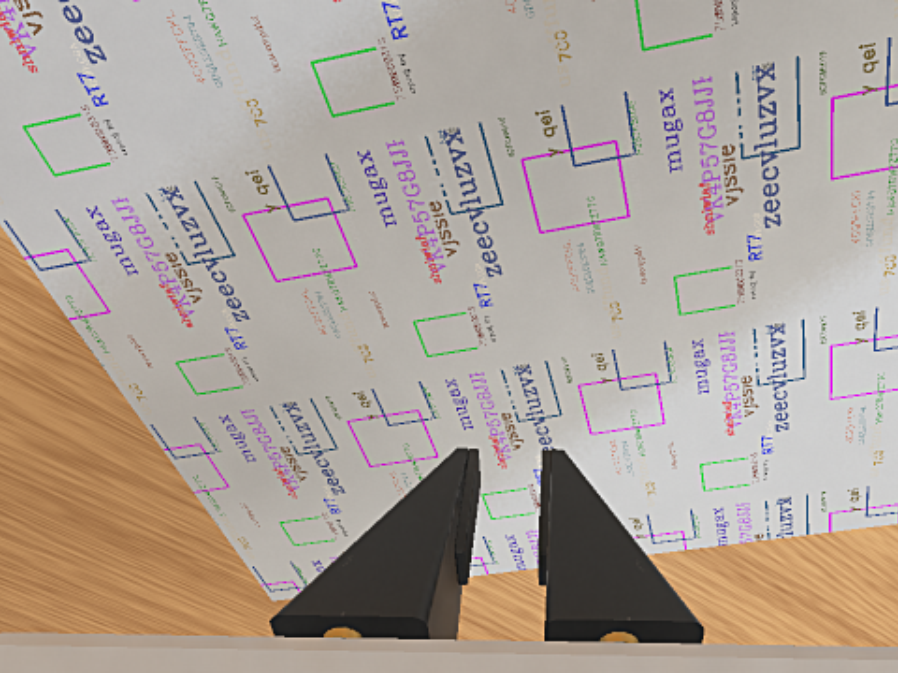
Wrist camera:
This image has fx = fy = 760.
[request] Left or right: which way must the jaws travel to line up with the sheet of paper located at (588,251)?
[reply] Right
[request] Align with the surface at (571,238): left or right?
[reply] Right
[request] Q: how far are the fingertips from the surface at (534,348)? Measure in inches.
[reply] 3 in
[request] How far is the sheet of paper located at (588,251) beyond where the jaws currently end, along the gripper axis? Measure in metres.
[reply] 0.06 m
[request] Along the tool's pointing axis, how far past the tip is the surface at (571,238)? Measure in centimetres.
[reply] 6 cm
